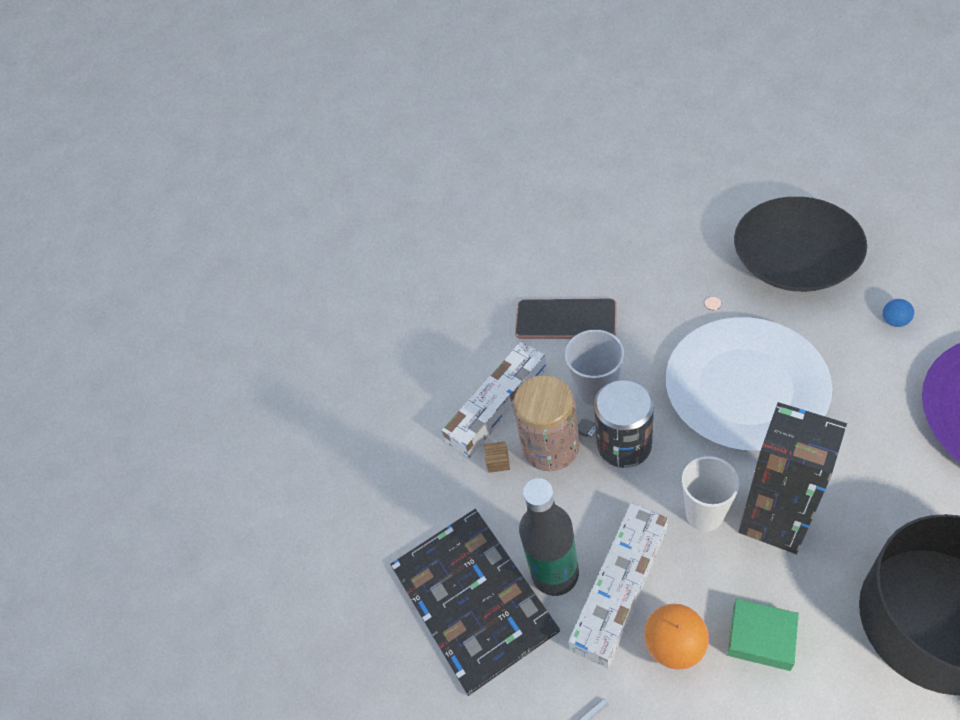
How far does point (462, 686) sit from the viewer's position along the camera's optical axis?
0.95 metres

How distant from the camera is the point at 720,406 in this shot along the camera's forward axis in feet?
3.65

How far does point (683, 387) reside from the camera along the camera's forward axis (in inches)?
44.42

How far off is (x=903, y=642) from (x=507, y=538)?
0.46 metres

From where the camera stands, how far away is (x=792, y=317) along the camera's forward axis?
3.877 feet

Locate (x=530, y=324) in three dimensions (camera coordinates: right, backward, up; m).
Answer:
(0.077, -1.236, 0.054)

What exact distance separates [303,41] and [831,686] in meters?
1.59

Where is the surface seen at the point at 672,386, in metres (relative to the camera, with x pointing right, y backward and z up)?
(0.267, -1.127, -0.037)

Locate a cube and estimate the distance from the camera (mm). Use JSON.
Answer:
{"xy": [496, 457], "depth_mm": 1090}

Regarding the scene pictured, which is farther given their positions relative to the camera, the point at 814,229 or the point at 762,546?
the point at 814,229

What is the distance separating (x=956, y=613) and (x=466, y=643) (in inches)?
22.01

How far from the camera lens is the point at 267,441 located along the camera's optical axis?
1.20 metres

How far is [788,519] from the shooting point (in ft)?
3.03

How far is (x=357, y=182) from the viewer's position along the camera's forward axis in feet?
4.90

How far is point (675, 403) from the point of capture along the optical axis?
111.0 cm

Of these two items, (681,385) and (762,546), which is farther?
(681,385)

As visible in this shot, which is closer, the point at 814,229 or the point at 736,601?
the point at 736,601

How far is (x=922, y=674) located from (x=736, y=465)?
0.31 meters

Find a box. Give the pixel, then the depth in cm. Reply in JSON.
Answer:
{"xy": [492, 400], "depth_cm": 113.5}
